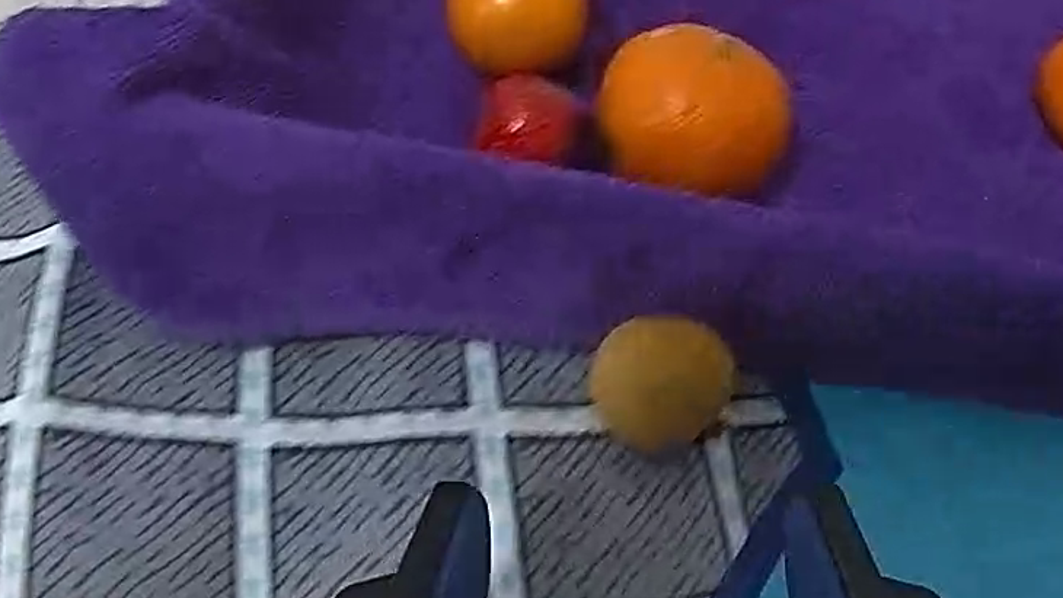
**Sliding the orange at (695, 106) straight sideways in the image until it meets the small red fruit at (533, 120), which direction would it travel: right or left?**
left

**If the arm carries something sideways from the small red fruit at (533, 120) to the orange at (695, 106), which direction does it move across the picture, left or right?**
right

